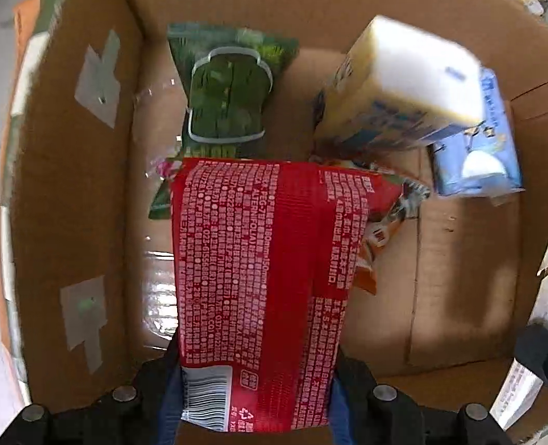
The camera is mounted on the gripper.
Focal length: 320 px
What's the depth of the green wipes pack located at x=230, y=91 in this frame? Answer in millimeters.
The distance between the lens and the green wipes pack located at x=230, y=91 is 144mm.
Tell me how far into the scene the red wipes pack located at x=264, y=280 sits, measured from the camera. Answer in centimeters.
The camera is separated from the red wipes pack located at x=264, y=280 by 8.0cm.
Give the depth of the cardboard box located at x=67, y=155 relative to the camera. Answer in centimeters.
The cardboard box located at x=67, y=155 is at a depth of 11.5cm.
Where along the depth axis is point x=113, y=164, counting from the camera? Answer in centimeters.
The distance from the camera to point x=113, y=164 is 16.3cm.
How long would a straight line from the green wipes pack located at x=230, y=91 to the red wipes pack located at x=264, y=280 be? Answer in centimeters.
A string stretched from the green wipes pack located at x=230, y=91 to the red wipes pack located at x=264, y=280 would measure 10.3cm.
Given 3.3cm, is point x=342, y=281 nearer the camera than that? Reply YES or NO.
NO
